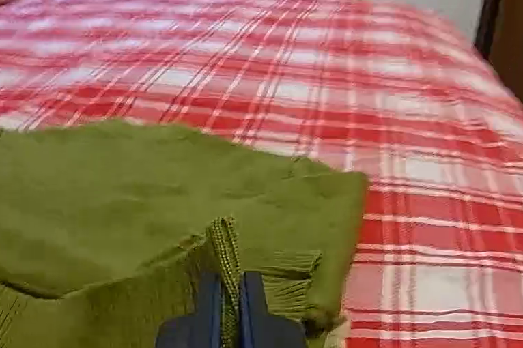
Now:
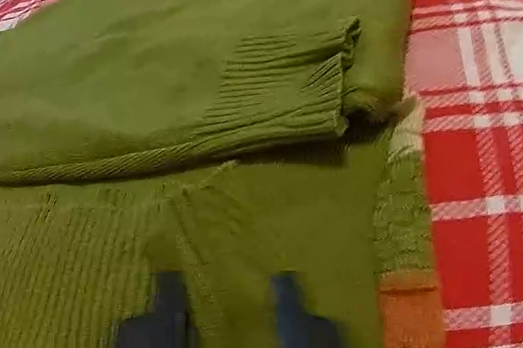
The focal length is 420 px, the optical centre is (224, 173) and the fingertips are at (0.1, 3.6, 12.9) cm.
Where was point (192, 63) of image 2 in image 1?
[192, 248]
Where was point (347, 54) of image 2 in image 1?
[310, 279]
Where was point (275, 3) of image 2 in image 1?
[261, 215]
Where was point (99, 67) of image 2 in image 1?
[110, 223]
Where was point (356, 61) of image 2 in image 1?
[314, 284]
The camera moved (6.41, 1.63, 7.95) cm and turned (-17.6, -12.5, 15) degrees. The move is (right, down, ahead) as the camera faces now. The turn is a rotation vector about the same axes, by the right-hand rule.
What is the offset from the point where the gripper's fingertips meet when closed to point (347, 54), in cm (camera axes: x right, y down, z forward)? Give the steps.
In image 1: (310, 279)
Lens distortion: small
Corrected for the turn = (310, 279) rotated by (17.6, 12.5, -15) degrees = (418, 112)
Shift in x = 418 - 347 = 71 px
Pixels from centre = 418 - 224 = 194 px
Depth = (focal length * move right - pixels from centre * move ahead) / shift = (420 * 6.41 - 194 * 7.95) / 71 = (2692.2 - 1542.3) / 71 = 1149.9 / 71 = 16.2 cm
Right of the camera: about 5.1 cm
Down from the camera: about -4.9 cm
Offset = (right, down, depth) - fingertips = (5.1, -4.9, 16.2) - (0.1, 3.6, 12.9) = (5.0, -8.5, 3.3) cm
Would closing now pinch that exact spot? no
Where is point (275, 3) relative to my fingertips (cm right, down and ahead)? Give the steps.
In image 1: (261, 215)
Lens distortion: significant, but it mostly cancels in the depth
Corrected for the turn = (261, 215) rotated by (17.6, 12.5, -15) degrees = (351, 60)
Shift in x = 351 - 275 = 76 px
Pixels from centre = 351 - 224 = 127 px
Depth = (focal length * move right - pixels from centre * move ahead) / shift = (420 * 6.41 - 127 * 7.95) / 76 = (2692.2 - 1009.65) / 76 = 1682.55 / 76 = 22.1 cm
Right of the camera: about 2.9 cm
Down from the camera: about -9.6 cm
Offset = (right, down, depth) - fingertips = (2.9, -9.6, 22.1) - (0.1, 3.6, 12.9) = (2.8, -13.2, 9.2) cm
Would closing now pinch that exact spot? no
